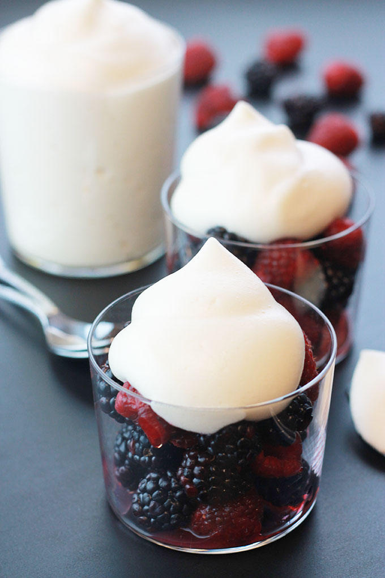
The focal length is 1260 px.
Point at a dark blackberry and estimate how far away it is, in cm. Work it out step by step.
Location: (142, 451)
Endpoints: (115, 442), (179, 462)
Size in pixels = √((179 - 115)² + (462 - 442)²) = 67 px
Real size ≈ 2.3 cm
Distance from the camera = focal length × real size / size in pixels = 1260 × 2.3 / 67 = 43.3 cm
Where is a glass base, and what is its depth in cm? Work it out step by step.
Location: (228, 549)
Endpoints: (129, 528), (309, 513)
Size in pixels = √((309 - 129)² + (528 - 513)²) = 181 px
Real size ≈ 6.6 cm
Distance from the camera = focal length × real size / size in pixels = 1260 × 6.6 / 181 = 45.9 cm
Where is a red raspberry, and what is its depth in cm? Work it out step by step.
Location: (230, 519)
Endpoints: (191, 526), (262, 514)
Size in pixels = √((262 - 191)² + (526 - 514)²) = 72 px
Real size ≈ 2.5 cm
Distance from the camera = focal length × real size / size in pixels = 1260 × 2.5 / 72 = 43.8 cm
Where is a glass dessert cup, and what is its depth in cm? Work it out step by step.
Location: (192, 454)
Endpoints: (105, 472), (324, 433)
Size in pixels = √((324 - 105)² + (472 - 433)²) = 222 px
Real size ≈ 7.6 cm
Distance from the camera = focal length × real size / size in pixels = 1260 × 7.6 / 222 = 43.1 cm
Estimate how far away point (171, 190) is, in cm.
57.4
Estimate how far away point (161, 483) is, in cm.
42.4
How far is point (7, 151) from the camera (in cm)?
60.1
